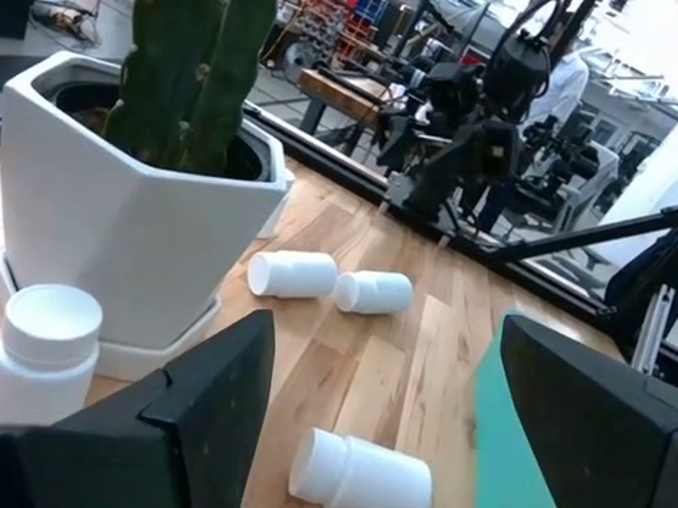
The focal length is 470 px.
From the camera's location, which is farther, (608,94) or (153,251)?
(608,94)

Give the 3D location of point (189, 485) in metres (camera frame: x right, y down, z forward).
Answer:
(-0.020, 0.032, 0.063)

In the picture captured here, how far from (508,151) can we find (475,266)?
24.9 cm

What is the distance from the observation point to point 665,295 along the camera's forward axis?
0.67 m

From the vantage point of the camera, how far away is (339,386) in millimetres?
345

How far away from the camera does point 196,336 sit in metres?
0.31

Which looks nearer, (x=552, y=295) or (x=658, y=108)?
(x=552, y=295)

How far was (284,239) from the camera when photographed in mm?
508

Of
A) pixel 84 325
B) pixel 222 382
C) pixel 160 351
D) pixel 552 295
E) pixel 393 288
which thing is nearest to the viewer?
pixel 222 382

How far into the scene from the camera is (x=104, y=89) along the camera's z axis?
26.3cm

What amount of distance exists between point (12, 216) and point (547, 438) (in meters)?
0.25

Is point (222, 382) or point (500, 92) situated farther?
point (500, 92)

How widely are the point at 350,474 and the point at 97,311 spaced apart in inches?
5.74

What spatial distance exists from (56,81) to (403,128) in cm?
41.1

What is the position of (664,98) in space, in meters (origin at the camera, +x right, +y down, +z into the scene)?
(2.574, -1.230, 3.580)

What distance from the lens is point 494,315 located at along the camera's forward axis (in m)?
0.59

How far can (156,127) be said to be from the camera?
0.716 ft

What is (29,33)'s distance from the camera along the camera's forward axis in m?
3.28

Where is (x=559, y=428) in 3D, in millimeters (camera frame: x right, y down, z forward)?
(40, 31, 82)

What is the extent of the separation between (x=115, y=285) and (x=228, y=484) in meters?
0.17

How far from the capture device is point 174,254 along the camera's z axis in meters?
0.23

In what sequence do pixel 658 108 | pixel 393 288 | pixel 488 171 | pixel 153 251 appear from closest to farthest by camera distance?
pixel 153 251 < pixel 393 288 < pixel 488 171 < pixel 658 108

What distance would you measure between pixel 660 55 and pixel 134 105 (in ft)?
14.64
